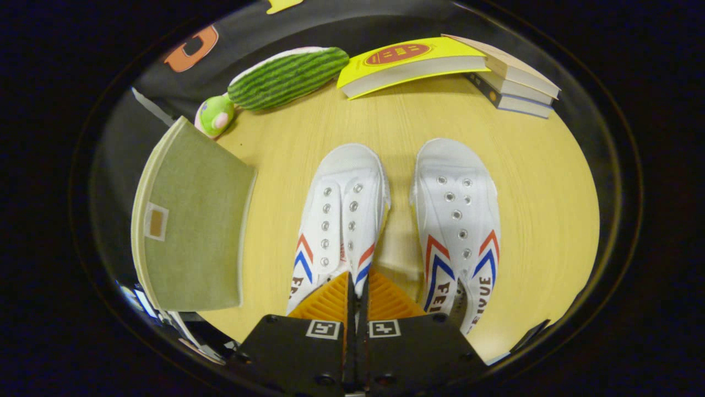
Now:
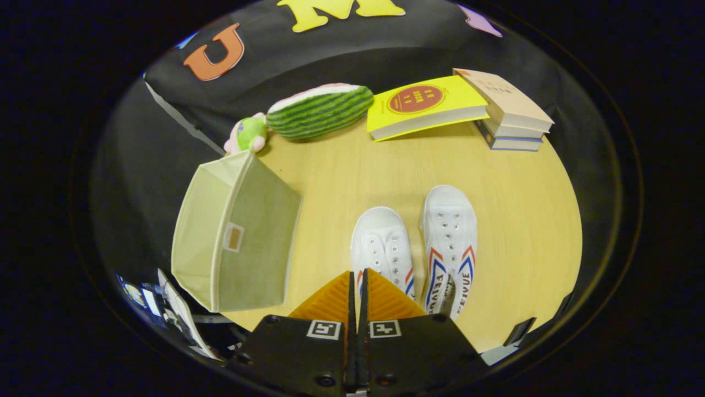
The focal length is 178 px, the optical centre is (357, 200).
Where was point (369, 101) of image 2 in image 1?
[343, 61]
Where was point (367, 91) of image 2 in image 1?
[339, 51]
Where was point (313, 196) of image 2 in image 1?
[269, 169]
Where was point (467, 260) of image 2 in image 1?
[488, 256]
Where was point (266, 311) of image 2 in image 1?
[229, 314]
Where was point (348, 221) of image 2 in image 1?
[306, 198]
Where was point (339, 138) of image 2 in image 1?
[307, 103]
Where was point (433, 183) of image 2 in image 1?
[426, 141]
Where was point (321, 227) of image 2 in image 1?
[273, 209]
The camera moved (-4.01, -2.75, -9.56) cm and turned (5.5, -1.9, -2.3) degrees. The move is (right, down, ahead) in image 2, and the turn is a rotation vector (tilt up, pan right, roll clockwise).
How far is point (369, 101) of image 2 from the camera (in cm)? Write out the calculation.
Same point in image 1: (343, 61)
Lens distortion: too large to triangulate
Depth ~ 38.8 cm
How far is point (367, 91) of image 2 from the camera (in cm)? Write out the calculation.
Same point in image 1: (339, 51)
Lens distortion: too large to triangulate
Depth ~ 36.4 cm
